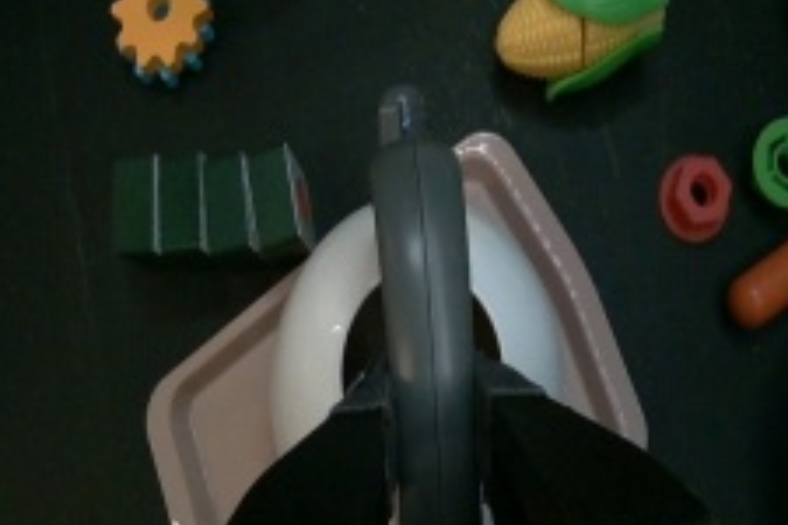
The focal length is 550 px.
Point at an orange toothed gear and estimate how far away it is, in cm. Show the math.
Position in the image: (166, 12)
Endpoints: (113, 12), (211, 12)
Span in the image = 211 - 113 = 98 px
True span ≈ 5.8 cm
Depth = focal length * true span / span in the image = 550 * 5.8 / 98 = 32.6 cm
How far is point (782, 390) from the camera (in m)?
0.271
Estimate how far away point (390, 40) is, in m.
0.312
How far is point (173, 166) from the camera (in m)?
0.276
